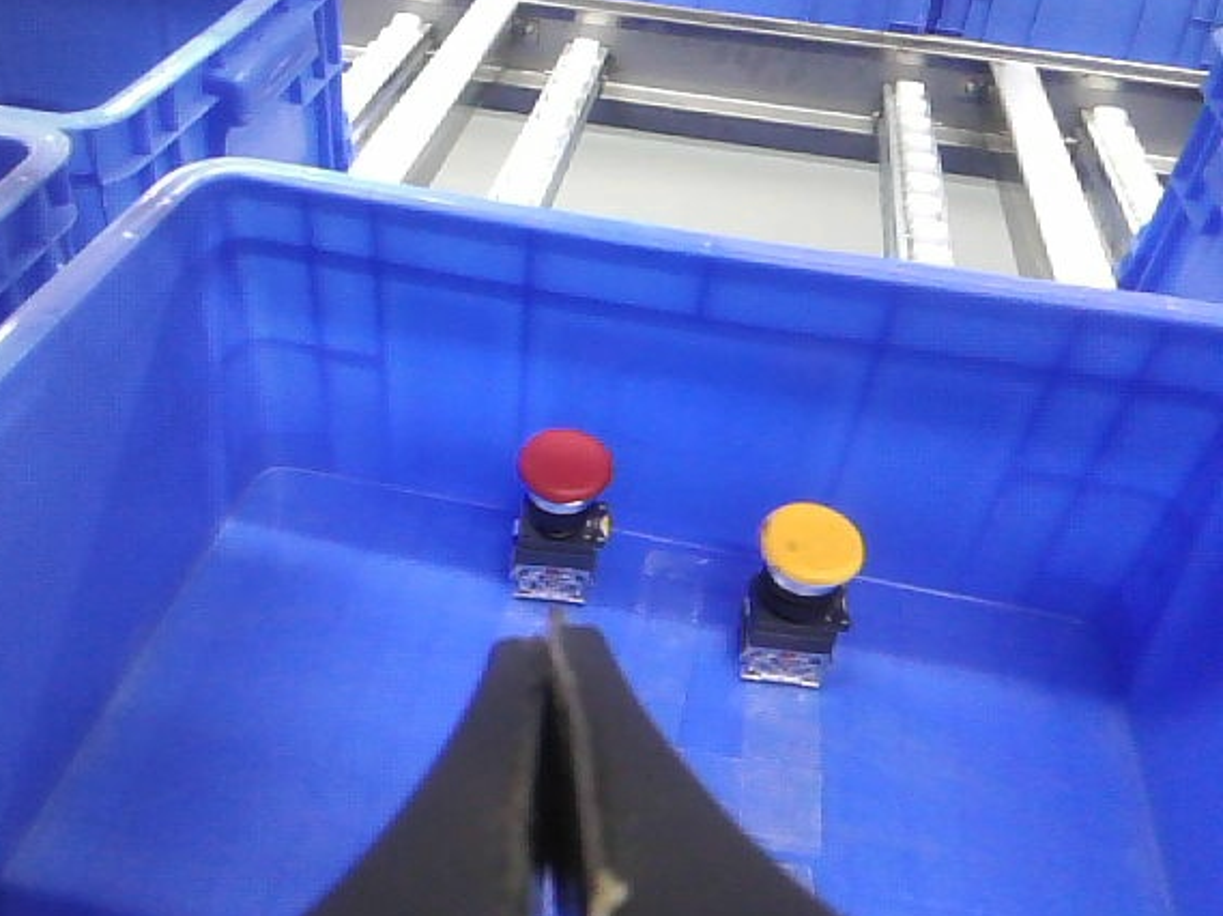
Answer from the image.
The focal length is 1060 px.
How wide is the yellow button seen at (809,542) where the fingers would close on it (centimeters)?
=> 3.8
Give me the width of the red button seen at (566,463), please. Give it in centimeters.
=> 3.7
